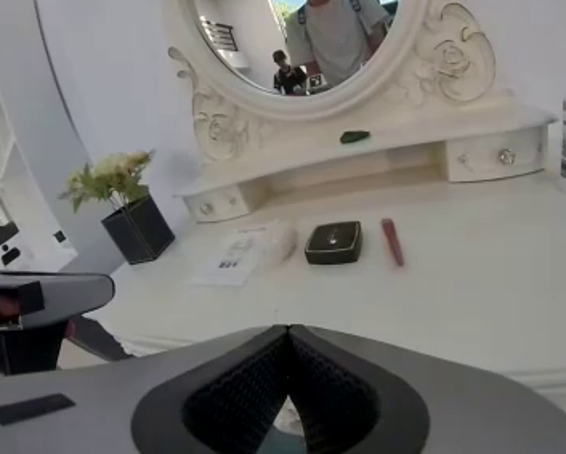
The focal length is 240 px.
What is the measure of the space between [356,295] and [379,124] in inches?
13.56

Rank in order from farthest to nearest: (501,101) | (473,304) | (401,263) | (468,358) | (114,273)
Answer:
1. (114,273)
2. (501,101)
3. (401,263)
4. (473,304)
5. (468,358)

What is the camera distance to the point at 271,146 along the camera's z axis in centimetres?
52.8

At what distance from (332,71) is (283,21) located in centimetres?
14.7

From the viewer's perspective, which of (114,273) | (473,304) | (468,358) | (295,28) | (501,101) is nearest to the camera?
(468,358)

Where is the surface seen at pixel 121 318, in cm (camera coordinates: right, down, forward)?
(-25.7, 14.8, 34.2)

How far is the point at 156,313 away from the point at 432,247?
368 millimetres

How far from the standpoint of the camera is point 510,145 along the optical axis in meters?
0.26

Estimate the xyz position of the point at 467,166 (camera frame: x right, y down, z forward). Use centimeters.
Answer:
(28.0, -8.9, 30.5)

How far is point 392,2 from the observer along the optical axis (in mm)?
302

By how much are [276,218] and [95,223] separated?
0.86 m

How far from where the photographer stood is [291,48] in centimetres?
41.1

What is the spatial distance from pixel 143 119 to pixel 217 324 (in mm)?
641

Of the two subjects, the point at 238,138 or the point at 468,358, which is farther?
the point at 238,138

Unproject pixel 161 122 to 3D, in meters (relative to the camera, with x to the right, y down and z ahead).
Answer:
(-0.341, -0.283, 0.601)

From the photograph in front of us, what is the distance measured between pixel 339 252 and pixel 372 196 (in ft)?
0.56

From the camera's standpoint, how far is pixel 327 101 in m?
0.42

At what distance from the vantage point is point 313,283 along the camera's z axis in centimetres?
27.2

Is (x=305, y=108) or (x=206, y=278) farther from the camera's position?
(x=305, y=108)

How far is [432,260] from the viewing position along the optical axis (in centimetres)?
22.9

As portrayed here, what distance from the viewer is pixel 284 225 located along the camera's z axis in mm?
345

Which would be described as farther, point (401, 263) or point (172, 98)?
point (172, 98)

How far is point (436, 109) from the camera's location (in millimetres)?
367
